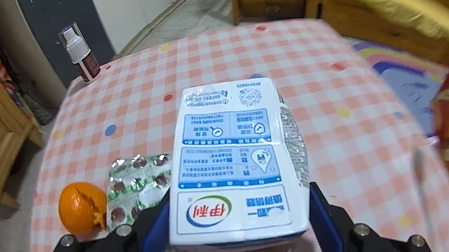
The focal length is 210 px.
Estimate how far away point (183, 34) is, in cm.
118.0
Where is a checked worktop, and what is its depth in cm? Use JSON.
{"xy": [312, 76], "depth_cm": 21.4}
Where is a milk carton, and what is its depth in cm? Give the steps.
Location: (236, 165)
Edge pixels: (171, 169), (308, 160)
Size in pixels = √((308 - 171)² + (169 - 160)²) = 137 px
Physical size ≈ 7.4 cm
Depth = focal length × physical size / size in pixels = 210 × 7.4 / 137 = 11.3 cm
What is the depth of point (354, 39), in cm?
104.3
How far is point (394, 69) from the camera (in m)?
0.880
